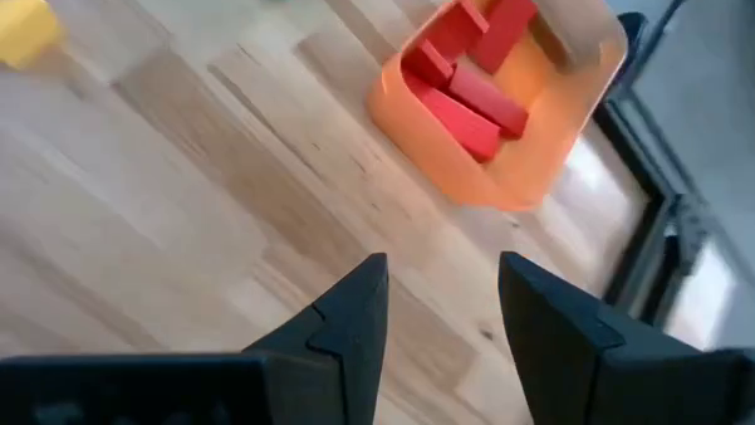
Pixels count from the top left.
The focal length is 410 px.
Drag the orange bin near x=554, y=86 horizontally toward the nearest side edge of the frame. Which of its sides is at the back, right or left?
left
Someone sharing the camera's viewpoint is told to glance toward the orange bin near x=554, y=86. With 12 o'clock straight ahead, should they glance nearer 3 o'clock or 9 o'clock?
3 o'clock
